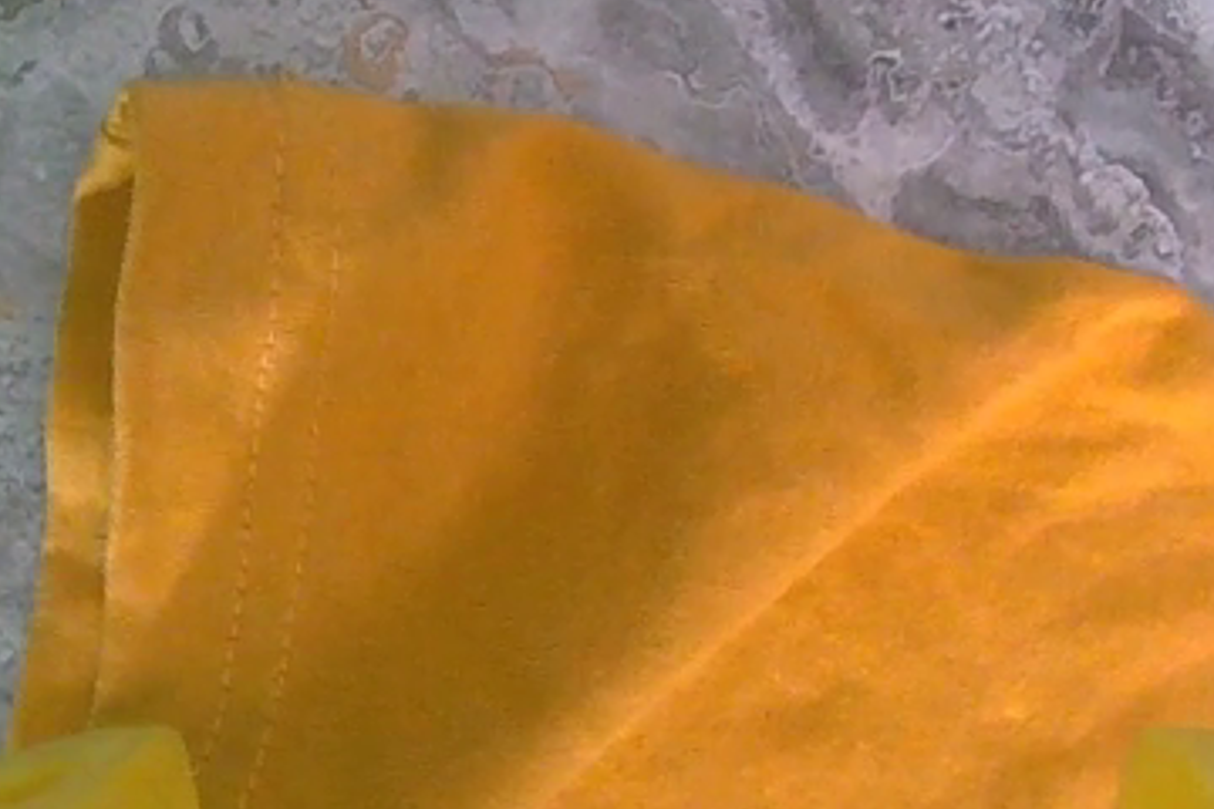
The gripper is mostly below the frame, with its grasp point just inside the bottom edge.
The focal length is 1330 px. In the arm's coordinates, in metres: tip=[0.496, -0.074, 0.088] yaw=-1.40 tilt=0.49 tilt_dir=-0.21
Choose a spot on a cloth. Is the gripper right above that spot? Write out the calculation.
Cloth: pixel (655, 574)
Where the gripper would land: (567, 635)
Gap right in the image ≈ 0.009 m
Gap up in the image ≈ 0.007 m
Image right, in the arm's axes = (cos(yaw), sin(yaw)) = (cos(-1.40), sin(-1.40)) = (0.170, -0.985)
Image up, in the arm's axes = (-sin(yaw), cos(yaw)) = (0.985, 0.170)
Move = gap right × image right + gap up × image up = 0.009 × (0.170, -0.985) + 0.007 × (0.985, 0.170) = (0.008, -0.008) m
New position = tip + move = (0.496, -0.074) + (0.008, -0.008) = (0.504, -0.082) m
Length of the move = √(0.008² + (-0.008)²) = 0.011 m
Lined up (within 0.02 m)? 0.011 < 0.02, so yes
